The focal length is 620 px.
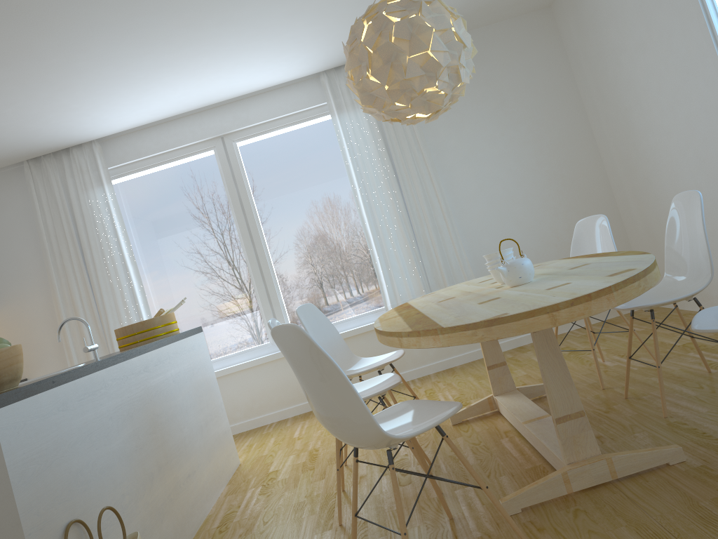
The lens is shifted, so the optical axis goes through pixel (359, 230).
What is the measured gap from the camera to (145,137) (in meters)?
5.33

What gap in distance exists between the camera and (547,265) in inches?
130

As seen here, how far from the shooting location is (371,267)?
534cm

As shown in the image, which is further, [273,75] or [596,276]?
[273,75]

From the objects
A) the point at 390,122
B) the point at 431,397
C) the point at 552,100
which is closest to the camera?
the point at 390,122

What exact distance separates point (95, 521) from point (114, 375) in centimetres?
65

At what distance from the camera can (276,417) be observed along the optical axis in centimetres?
516

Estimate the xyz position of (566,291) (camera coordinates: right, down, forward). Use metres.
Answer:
(0.68, 0.20, 2.04)

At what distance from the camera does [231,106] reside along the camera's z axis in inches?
210

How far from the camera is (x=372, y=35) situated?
2809 mm

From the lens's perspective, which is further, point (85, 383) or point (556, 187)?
point (556, 187)

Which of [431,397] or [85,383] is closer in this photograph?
[85,383]

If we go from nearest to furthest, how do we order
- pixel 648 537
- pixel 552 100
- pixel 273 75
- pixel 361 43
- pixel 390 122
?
pixel 648 537
pixel 361 43
pixel 390 122
pixel 273 75
pixel 552 100

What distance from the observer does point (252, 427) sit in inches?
203

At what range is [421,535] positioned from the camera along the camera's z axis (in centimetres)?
227

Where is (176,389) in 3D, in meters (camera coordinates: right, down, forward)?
(-0.99, 0.86, 3.36)

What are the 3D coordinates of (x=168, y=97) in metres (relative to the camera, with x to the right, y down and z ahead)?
(-1.47, -1.03, 4.79)

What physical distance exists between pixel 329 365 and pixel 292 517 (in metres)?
1.38

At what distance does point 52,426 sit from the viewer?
6.86 feet

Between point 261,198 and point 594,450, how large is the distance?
3721mm

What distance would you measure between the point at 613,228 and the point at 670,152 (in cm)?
116

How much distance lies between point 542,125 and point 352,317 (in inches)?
91.0

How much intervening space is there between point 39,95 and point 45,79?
0.24 meters
